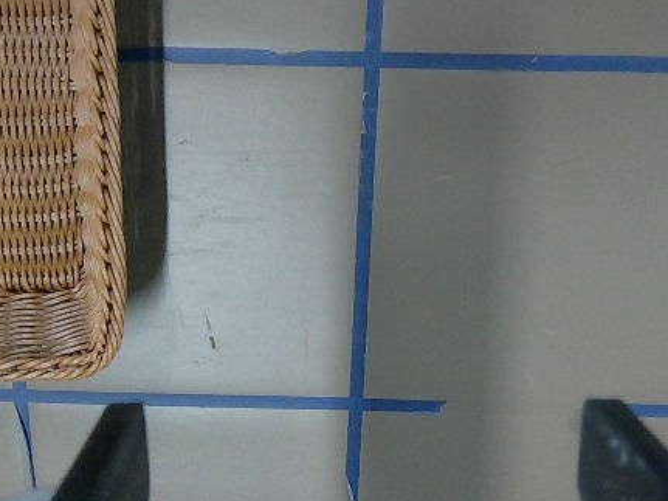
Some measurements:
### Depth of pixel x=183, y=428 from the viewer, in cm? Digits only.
51.8

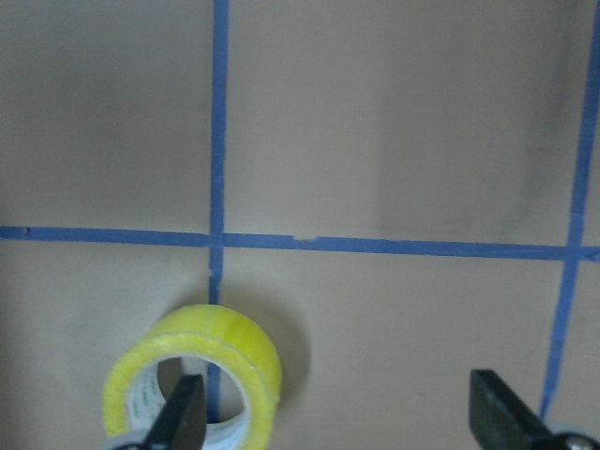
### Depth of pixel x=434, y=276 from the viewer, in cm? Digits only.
30.2

